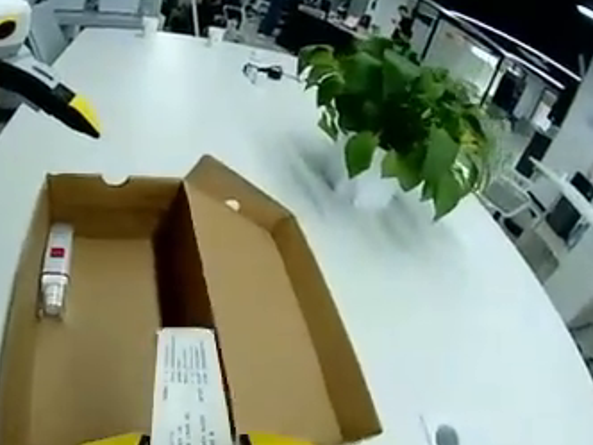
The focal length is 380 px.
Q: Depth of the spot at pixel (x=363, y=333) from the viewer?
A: 17.7 inches
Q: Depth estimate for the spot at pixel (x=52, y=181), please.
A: 13.1 inches
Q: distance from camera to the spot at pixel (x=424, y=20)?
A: 200.0 inches
